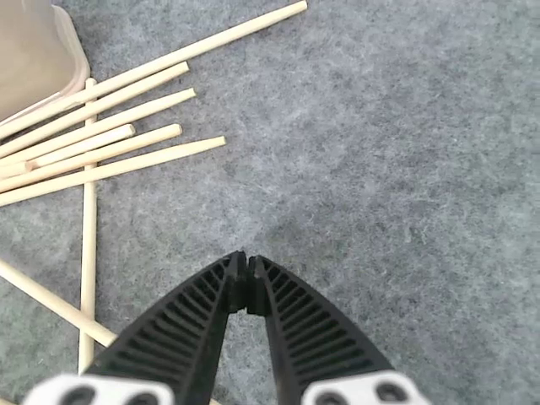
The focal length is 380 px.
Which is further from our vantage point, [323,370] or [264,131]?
[264,131]

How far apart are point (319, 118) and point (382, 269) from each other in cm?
7.3

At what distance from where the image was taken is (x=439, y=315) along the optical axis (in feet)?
0.47

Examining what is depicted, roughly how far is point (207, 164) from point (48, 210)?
0.268 ft

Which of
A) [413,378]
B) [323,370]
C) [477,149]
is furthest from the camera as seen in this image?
[477,149]

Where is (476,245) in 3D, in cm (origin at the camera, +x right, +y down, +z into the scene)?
(7.7, 1.7, 14.8)

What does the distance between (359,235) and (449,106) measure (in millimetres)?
70

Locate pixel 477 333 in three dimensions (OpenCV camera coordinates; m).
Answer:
(0.073, 0.048, 0.140)

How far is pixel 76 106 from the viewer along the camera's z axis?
0.20 m

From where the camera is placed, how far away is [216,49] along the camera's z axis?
0.20 m

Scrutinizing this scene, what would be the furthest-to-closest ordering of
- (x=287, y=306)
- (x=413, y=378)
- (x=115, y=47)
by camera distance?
(x=115, y=47)
(x=413, y=378)
(x=287, y=306)

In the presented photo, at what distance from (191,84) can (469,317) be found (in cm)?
16.2

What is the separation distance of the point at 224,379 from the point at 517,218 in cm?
13.1

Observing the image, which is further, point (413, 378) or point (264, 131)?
point (264, 131)

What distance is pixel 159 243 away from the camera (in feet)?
0.56

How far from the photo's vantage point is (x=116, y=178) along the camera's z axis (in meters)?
0.18

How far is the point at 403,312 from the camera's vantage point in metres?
0.15

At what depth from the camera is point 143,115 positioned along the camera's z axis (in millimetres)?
189

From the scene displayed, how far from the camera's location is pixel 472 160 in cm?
15.9

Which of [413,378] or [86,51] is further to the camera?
[86,51]

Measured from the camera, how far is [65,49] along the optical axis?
0.651 feet

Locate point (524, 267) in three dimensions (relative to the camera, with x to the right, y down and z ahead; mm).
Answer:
(92, 24, 143)

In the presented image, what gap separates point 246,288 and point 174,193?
71 mm
